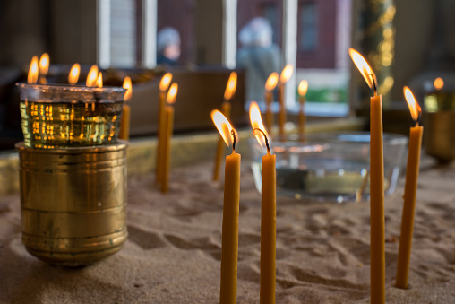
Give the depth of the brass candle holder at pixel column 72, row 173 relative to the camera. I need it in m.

about 0.552 m

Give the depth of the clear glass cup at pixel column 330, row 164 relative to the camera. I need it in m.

about 0.897 m

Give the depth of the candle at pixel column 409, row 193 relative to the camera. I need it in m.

about 0.555 m

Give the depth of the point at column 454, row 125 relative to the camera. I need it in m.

about 1.074 m

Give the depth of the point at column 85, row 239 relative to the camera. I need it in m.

about 0.560 m

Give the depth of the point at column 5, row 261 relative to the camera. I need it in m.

about 0.614 m

